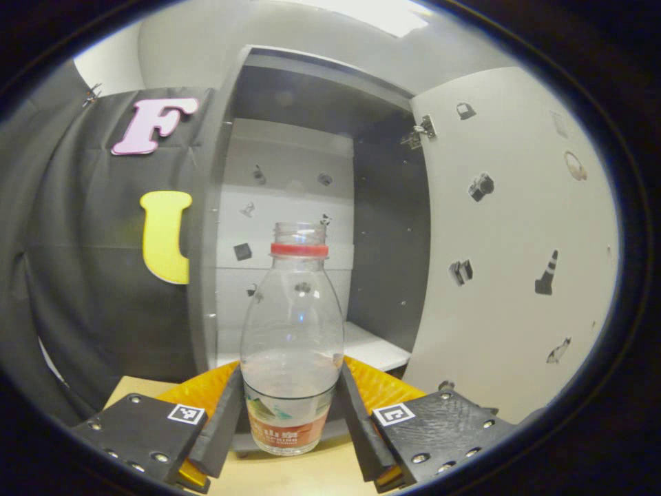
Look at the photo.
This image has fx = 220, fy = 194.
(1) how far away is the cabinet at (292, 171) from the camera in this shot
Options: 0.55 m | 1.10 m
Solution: 0.55 m
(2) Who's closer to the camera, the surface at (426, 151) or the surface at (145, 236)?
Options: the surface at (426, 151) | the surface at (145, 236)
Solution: the surface at (426, 151)
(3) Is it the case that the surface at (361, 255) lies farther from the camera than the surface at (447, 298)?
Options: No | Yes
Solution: Yes
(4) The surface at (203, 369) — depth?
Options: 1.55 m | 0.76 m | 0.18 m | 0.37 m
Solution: 0.18 m
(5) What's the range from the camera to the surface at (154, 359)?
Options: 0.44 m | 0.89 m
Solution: 0.44 m
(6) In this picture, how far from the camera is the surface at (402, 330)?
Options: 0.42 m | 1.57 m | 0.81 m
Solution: 0.42 m
